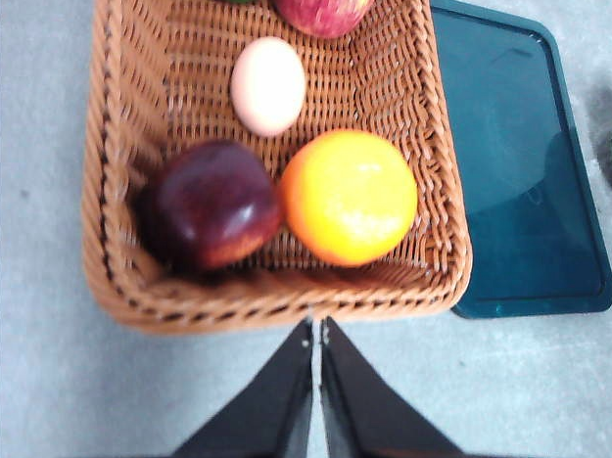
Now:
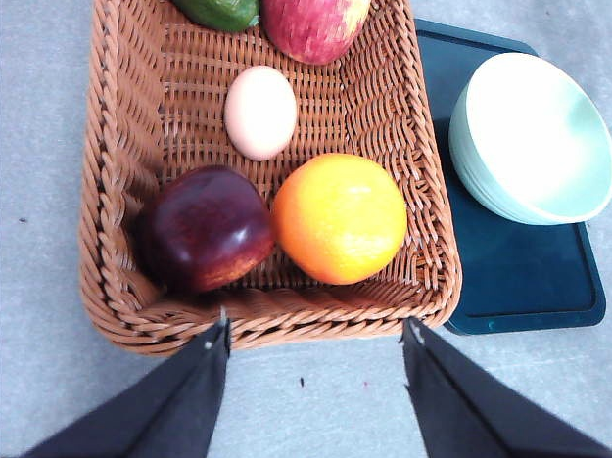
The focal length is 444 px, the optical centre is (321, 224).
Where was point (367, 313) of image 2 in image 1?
[375, 295]
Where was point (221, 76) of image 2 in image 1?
[228, 49]
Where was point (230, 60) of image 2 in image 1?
[237, 31]
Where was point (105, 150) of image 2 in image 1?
[108, 120]
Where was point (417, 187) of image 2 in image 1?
[428, 166]
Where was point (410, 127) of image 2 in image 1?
[422, 104]
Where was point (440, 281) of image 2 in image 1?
[449, 263]
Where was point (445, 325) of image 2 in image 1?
[452, 309]
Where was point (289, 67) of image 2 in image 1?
[297, 40]
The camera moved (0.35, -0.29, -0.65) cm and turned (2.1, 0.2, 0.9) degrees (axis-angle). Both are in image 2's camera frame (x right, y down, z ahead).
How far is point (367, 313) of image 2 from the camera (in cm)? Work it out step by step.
Same point in image 1: (375, 295)
Lens distortion: small
With the camera's turn undone = (375, 295) rotated by (-2.1, -0.2, -0.9) degrees = (375, 311)
Disparity in x = 375 - 367 = 8 px, too small to triangulate
Depth by eye ~ 23.1 cm
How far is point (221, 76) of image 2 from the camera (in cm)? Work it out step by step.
Same point in image 1: (228, 49)
Lens distortion: small
With the camera's turn undone = (228, 49) rotated by (-2.1, -0.2, -0.9) degrees = (225, 69)
Disparity in y = 69 - 76 = -7 px, too small to triangulate
Depth by eye ~ 30.5 cm
